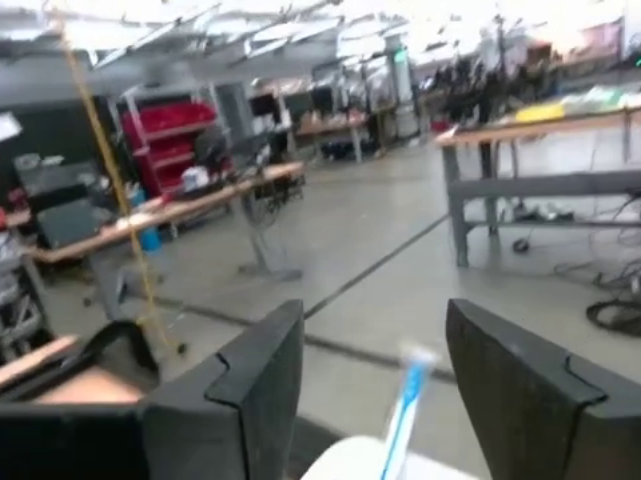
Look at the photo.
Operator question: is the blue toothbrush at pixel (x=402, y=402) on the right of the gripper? yes
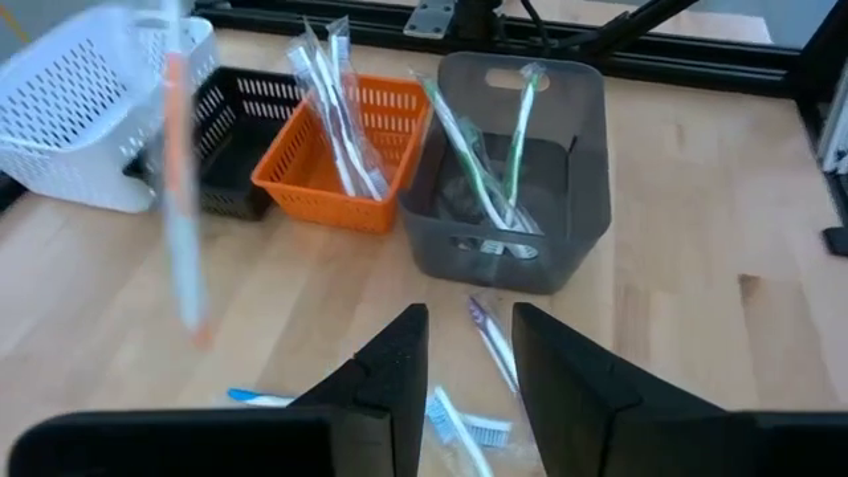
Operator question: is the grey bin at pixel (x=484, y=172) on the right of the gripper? yes
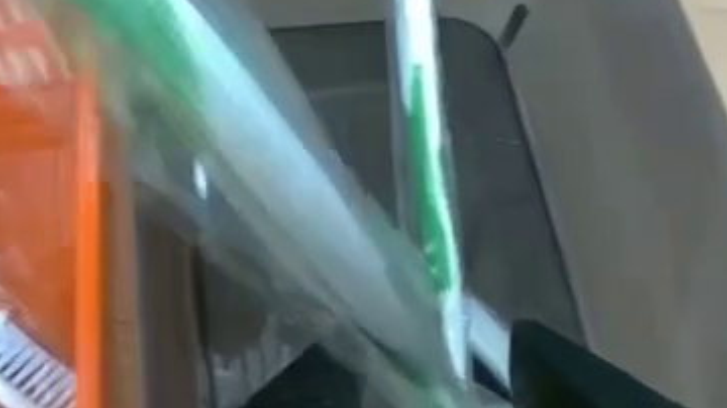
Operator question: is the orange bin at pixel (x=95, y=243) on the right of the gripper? no
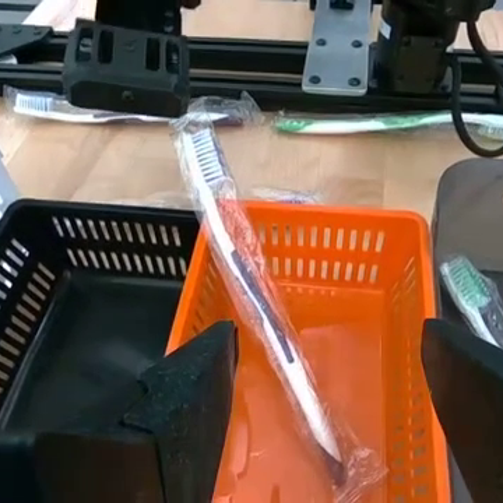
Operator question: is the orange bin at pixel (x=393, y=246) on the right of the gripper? yes
